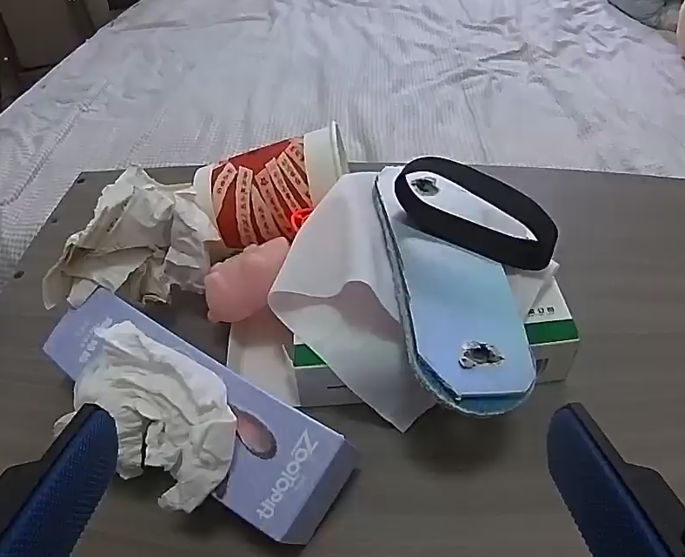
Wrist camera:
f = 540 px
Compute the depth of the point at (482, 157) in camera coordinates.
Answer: Around 0.544 m.
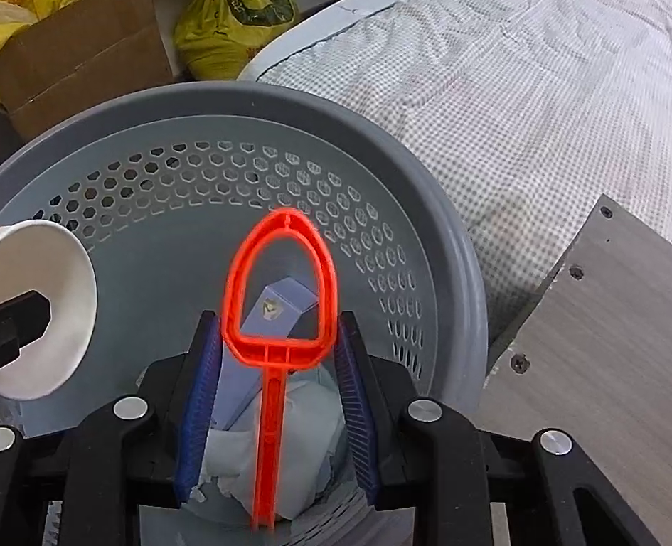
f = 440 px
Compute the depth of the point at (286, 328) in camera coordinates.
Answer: Around 0.296 m.
